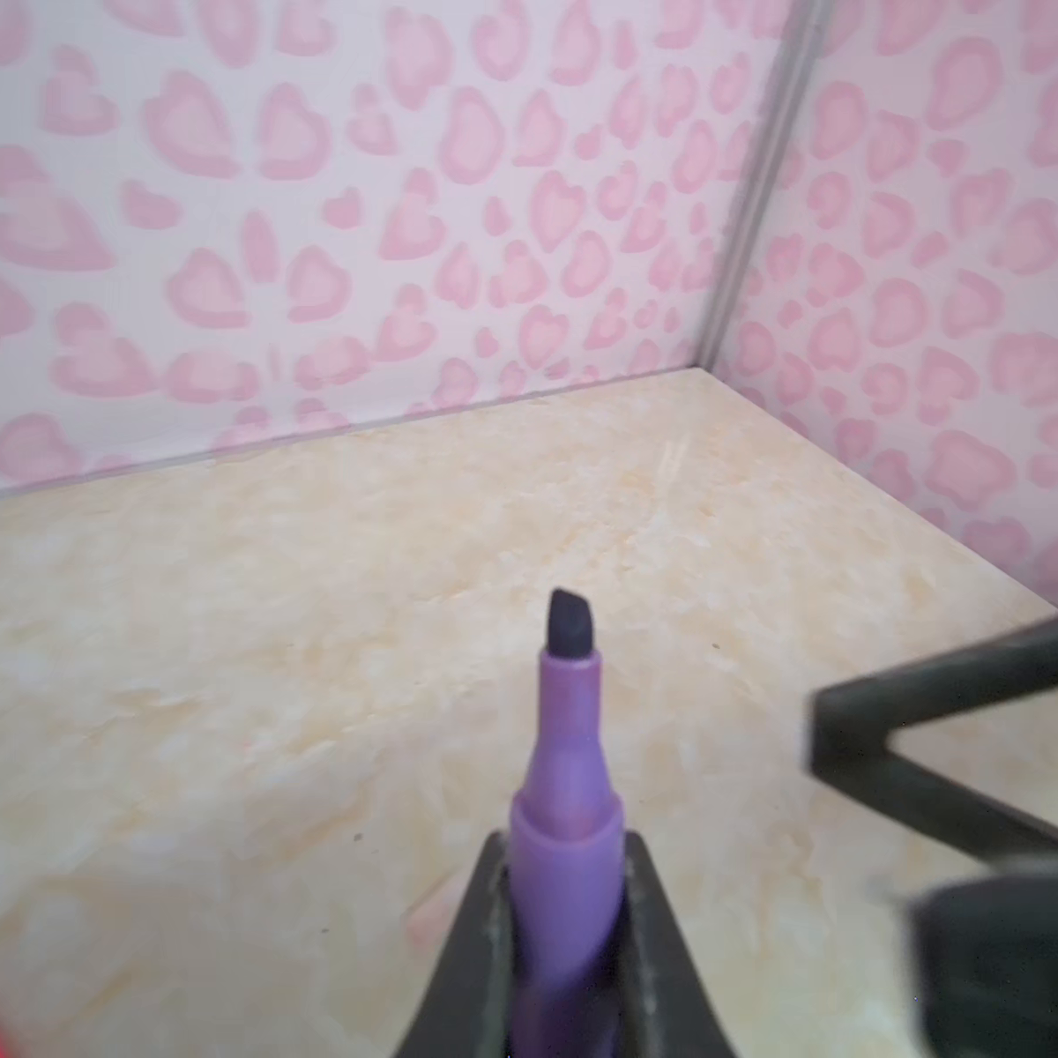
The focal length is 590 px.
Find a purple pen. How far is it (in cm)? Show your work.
Pixel: (568, 809)
Opposite edges: (510, 823), (622, 823)
Size in pixels = 622 - 510 = 112 px
Actual size ~ 1.4 cm
Depth = focal length * actual size / size in pixels = 590 * 1.4 / 112 = 7.4 cm
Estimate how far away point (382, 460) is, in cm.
57.2
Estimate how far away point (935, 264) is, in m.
0.647
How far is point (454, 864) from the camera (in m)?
0.317
